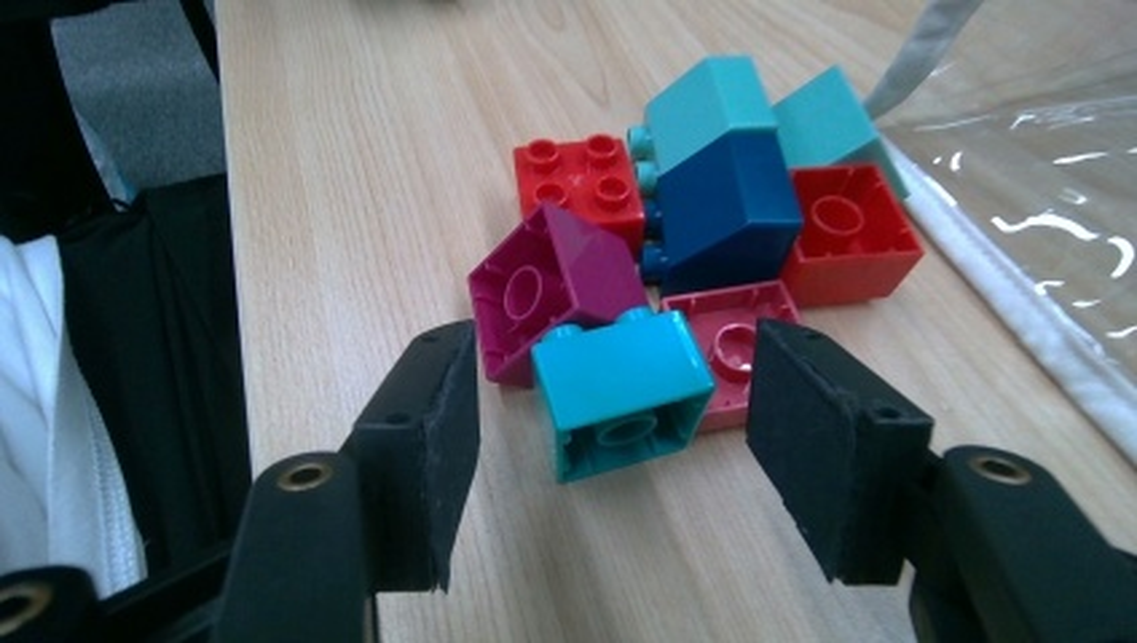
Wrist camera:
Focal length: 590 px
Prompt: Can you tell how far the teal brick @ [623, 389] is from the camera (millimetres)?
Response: Approximately 110 millimetres

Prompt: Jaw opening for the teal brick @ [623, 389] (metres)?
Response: Approximately 0.031 metres

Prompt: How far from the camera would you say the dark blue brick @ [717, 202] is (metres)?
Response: Approximately 0.143 metres

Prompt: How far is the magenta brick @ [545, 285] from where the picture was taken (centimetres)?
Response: Approximately 12.8 centimetres

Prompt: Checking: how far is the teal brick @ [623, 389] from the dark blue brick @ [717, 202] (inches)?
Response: Approximately 2.3 inches

